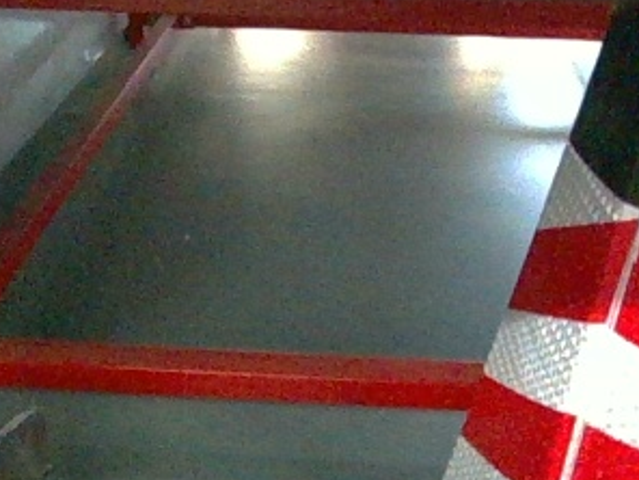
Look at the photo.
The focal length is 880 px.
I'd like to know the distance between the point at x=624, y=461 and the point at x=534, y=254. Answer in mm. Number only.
144
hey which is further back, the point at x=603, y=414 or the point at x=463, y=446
point at x=463, y=446
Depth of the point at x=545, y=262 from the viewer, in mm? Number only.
562
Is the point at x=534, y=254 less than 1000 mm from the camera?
Yes.
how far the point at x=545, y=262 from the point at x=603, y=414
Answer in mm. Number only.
104
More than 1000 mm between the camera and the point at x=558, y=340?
No.
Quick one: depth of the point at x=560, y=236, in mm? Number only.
548
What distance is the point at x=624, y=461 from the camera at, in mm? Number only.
531
